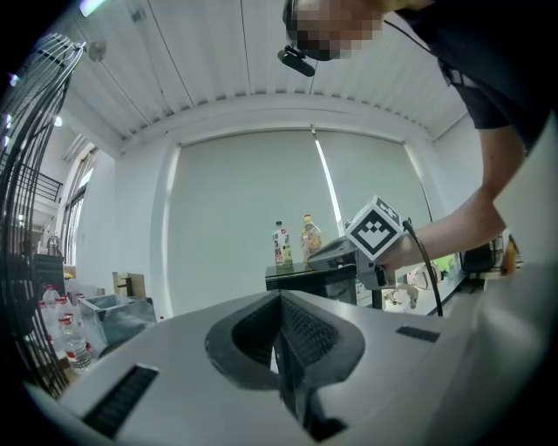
How far away does the surface at (232, 185) sit from the point where this was shot, in m? Answer in a sentence.

Looking through the camera, the surface at (232, 185) is about 1.27 meters away.

Is the surface at (181, 310) less than 2 meters out from the lens? Yes or no?

Yes

Under 0.32 meters from the camera, the surface at (383, 207)? Yes or no?

Yes

In the actual world, the surface at (351, 118) is how far from the surface at (340, 254), in m? Answer in a sentence.

In the real scene, the surface at (351, 118) and the surface at (340, 254) are separated by 2.08 meters, point to point.

Check if the surface at (351, 118) is closer to camera than the surface at (340, 254). Yes or no?

No

What depth would a depth sensor at the camera report for the surface at (271, 106), in m? Answer in a sentence.

The distance from the camera to the surface at (271, 106) is 1.25 meters.

